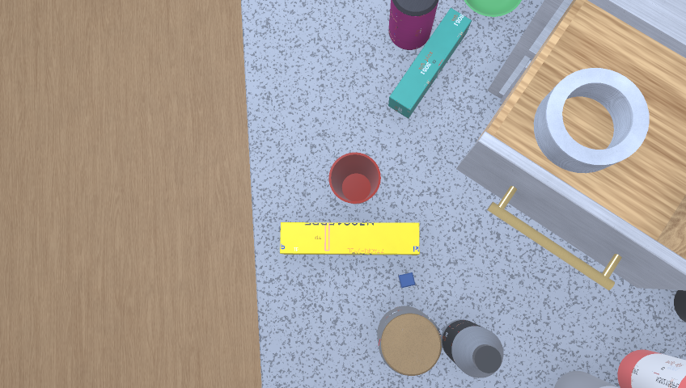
The z-distance from the camera to the surface at (404, 242) is 30.5 in.
Between the box at (429, 63) and the surface at (27, 20), the lens is nearest to the box at (429, 63).
Seen from the camera, the surface at (223, 339) lies at a depth of 59.5 in.
